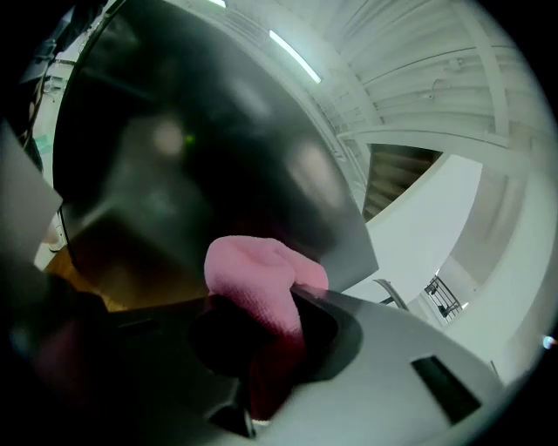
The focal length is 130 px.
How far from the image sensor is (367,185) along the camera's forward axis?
7.469 feet

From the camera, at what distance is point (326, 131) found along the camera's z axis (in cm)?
260.6

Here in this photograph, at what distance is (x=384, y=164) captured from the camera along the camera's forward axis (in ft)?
5.63

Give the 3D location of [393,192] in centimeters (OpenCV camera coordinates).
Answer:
(188.5, -45.0, 169.4)

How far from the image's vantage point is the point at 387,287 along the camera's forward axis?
2.499 feet

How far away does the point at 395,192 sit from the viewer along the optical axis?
1.66 meters

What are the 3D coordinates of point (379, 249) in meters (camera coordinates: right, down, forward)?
(0.942, 0.266, 1.015)

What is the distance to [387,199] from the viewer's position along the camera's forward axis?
1848 mm

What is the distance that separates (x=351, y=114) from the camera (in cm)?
185.9

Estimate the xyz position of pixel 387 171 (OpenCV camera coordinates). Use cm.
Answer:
(181.3, -81.5, 171.0)

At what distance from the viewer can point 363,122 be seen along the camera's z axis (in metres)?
1.77

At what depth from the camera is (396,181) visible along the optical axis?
1.59 meters
